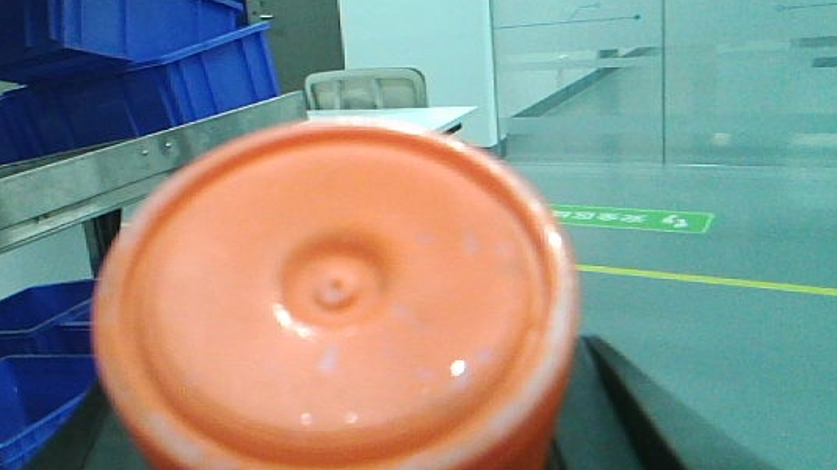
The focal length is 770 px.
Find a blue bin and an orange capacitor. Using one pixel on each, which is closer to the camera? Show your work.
Blue bin: pixel (61, 13), depth ≈ 128.5 cm
Orange capacitor: pixel (337, 306), depth ≈ 8.0 cm
Depths: 8.0 < 128.5
Closer: orange capacitor
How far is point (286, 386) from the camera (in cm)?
7.4
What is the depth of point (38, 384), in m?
1.638
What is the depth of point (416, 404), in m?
0.073
